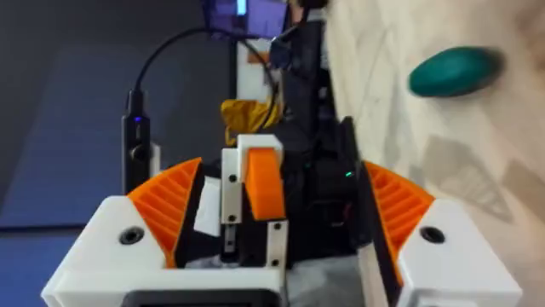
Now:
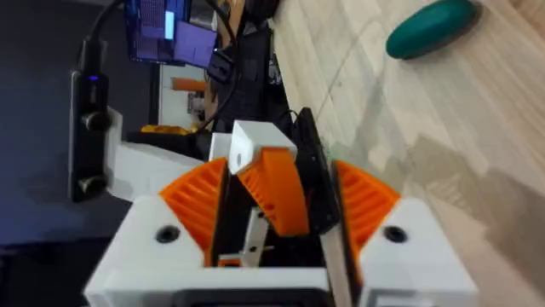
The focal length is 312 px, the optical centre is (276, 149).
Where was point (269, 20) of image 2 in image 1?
[323, 11]
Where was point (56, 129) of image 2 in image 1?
[153, 104]
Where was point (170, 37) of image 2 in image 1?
[243, 11]
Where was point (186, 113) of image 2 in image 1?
[261, 86]
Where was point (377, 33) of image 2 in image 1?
[411, 54]
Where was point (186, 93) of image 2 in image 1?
[261, 66]
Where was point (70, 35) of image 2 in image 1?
[158, 17]
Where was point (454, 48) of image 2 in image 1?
[476, 97]
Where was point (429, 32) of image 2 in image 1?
[443, 83]
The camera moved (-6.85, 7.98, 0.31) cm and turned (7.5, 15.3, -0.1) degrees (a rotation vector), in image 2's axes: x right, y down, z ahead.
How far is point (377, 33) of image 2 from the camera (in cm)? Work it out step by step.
In image 1: (411, 54)
Lens distortion: small
Corrected for the turn = (411, 54) rotated by (-7.5, -15.3, 0.1) degrees = (318, 103)
Disparity in y = 103 − 33 = 70 px
Pixels from centre = 103 − 149 = -46 px
Depth = (focal length × move down − pixels from centre × move ahead) ÷ disparity = (312 × 7.98 − (-46) × 0.31) ÷ 70 = (2489.76 − (-14.26)) ÷ 70 = 2504.02 ÷ 70 = 35.8 cm
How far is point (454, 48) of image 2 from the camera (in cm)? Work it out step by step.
In image 1: (476, 97)
Lens distortion: small
Corrected for the turn = (476, 97) rotated by (-7.5, -15.3, 0.1) degrees = (372, 142)
Disparity in y = 142 − 48 = 94 px
Pixels from centre = 142 − 149 = -7 px
Depth = (focal length × move down − pixels from centre × move ahead) ÷ disparity = (312 × 7.98 − (-7) × 0.31) ÷ 94 = (2489.76 − (-2.17)) ÷ 94 = 2491.93 ÷ 94 = 26.5 cm
